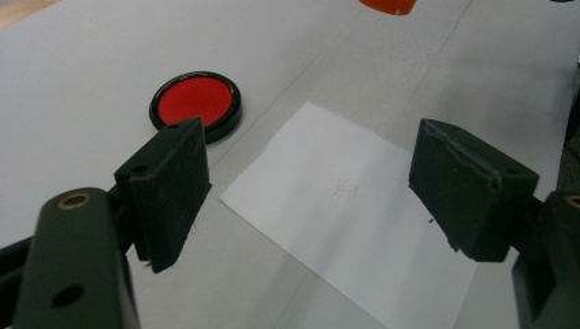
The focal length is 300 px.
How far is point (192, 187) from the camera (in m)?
0.095
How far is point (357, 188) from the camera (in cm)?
19.6
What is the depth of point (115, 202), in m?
0.075
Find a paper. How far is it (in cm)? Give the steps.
Pixel: (320, 193)
Opposite edges: (270, 143), (465, 291)
Span in pixels = √((465 - 270)² + (291 - 143)²) = 245 px
Actual span ≈ 14.9 cm
Distance from the camera = focal length · actual span / span in pixels = 300 · 14.9 / 245 = 18.2 cm
